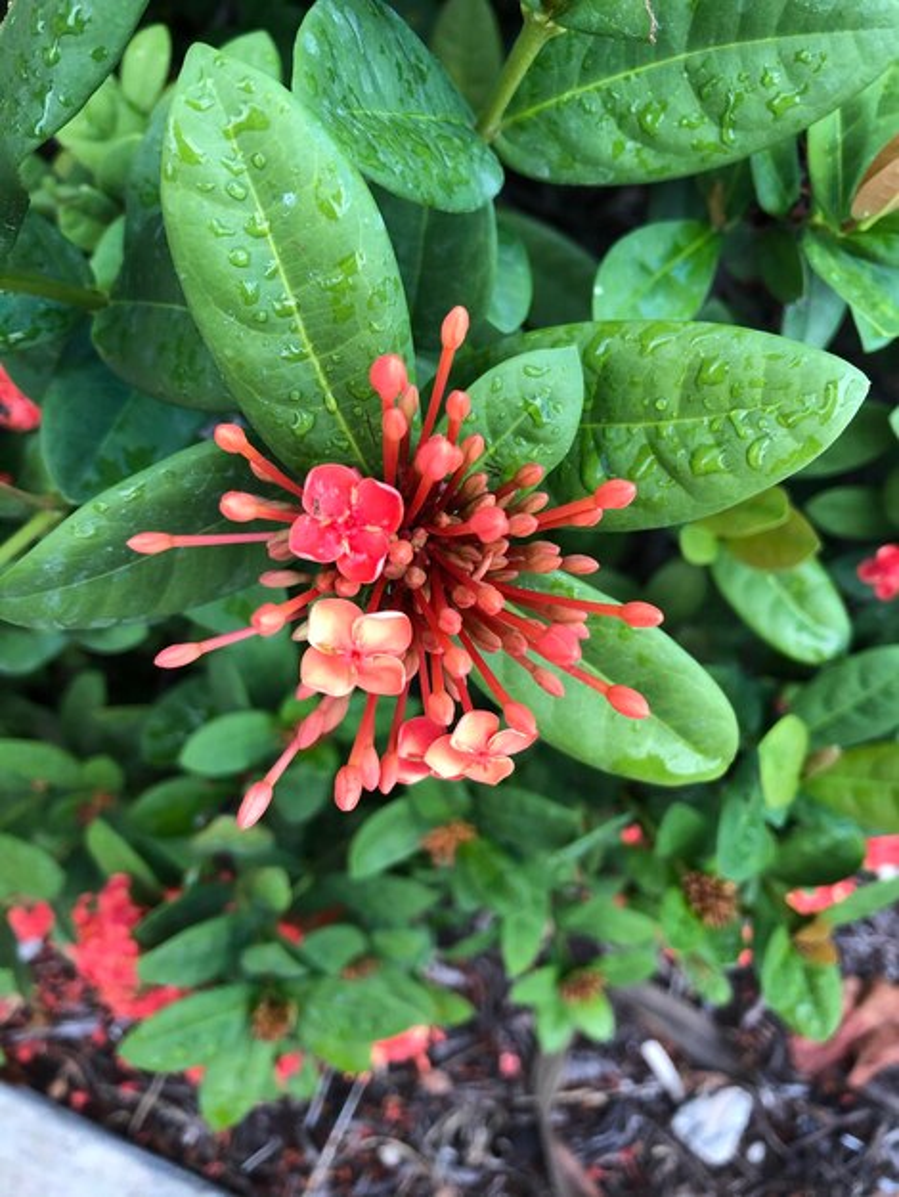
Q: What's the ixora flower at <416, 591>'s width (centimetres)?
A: 8.3 centimetres, roughly.
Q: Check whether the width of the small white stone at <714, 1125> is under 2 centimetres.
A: no
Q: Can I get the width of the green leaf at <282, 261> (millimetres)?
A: 33 millimetres or so.
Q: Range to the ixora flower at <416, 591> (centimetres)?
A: Roughly 28.1 centimetres from the viewpoint.
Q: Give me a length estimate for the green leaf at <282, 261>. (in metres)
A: That's around 0.072 metres.
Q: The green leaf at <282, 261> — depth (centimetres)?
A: About 26.8 centimetres from the camera.
